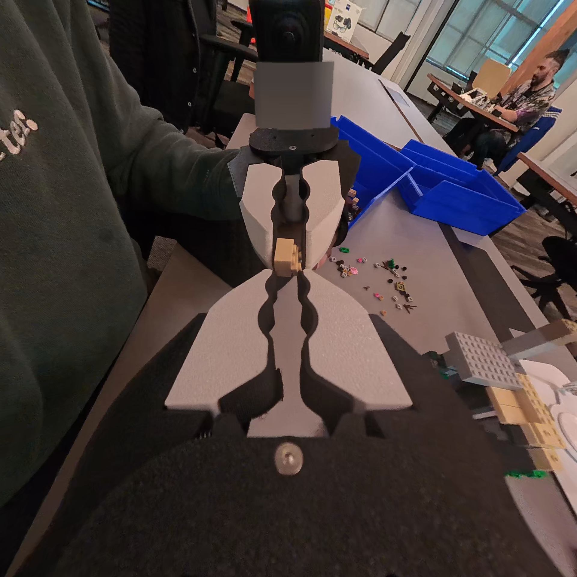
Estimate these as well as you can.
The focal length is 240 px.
From the camera, how far is the grey table seen at (437,265)?
A: 1.0 meters B: 0.5 meters C: 2.0 meters D: 0.3 meters
Answer: B
What's the distance from my viewpoint to the spot at pixel (477,298)?
A: 2.2 meters B: 4.8 meters C: 1.0 meters D: 0.5 meters
Answer: D
Measure how far the grey table seen at (437,265) and the spot at pixel (449,46) are from each other.
A: 12.1 meters B: 6.9 meters C: 21.0 meters
Answer: B
Please compare the spot at pixel (449,46) and the spot at pixel (534,252) and say which is nearer to the camera.
A: the spot at pixel (534,252) B: the spot at pixel (449,46)
Answer: A
